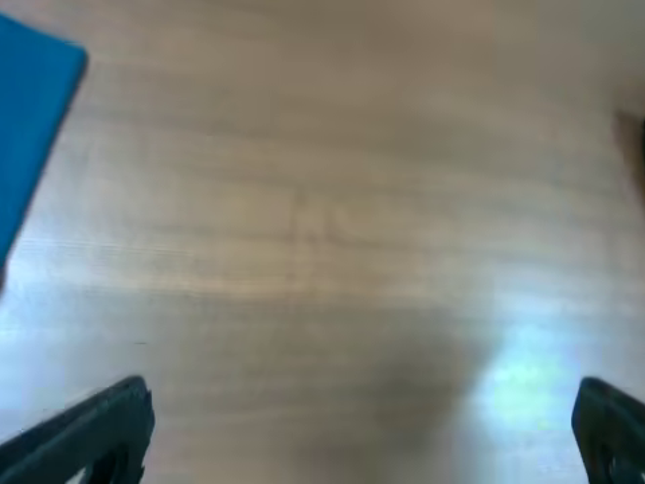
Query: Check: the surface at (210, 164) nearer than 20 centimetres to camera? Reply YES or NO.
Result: NO
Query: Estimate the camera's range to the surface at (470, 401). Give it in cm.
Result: 38 centimetres
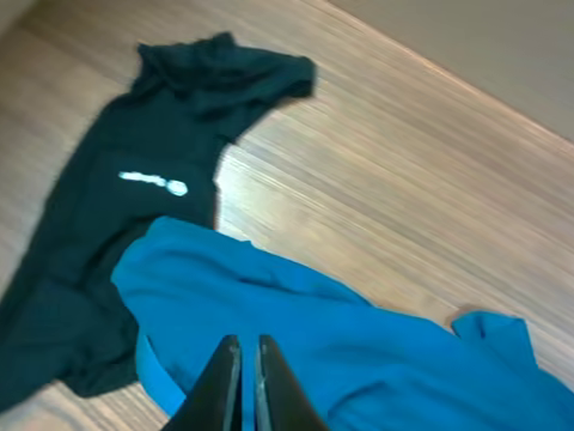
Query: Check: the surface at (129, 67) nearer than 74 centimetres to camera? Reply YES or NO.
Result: YES
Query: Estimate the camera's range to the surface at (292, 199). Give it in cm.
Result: 47 centimetres
